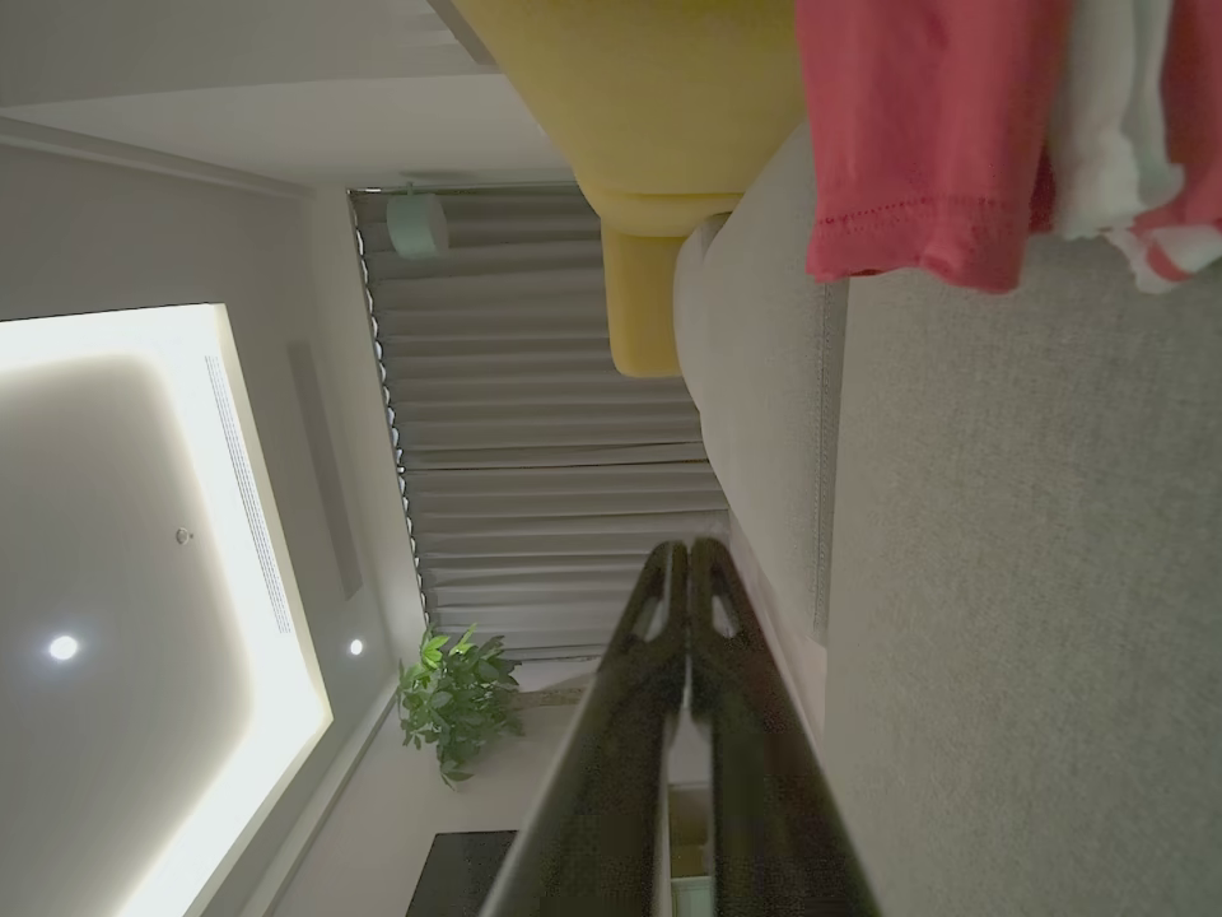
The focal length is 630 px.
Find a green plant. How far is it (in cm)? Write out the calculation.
Position in the image: (458, 685)
Edge pixels: (451, 646), (468, 777)
Size in the image = √((468 − 451)² + (777 − 646)²) = 132 px
True size ≈ 72.0 cm
Distance = focal length × true size / size in the image = 630 × 72.0 / 132 = 343.6 cm
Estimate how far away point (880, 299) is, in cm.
29.5
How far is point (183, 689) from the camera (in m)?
2.664
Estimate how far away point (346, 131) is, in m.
2.071
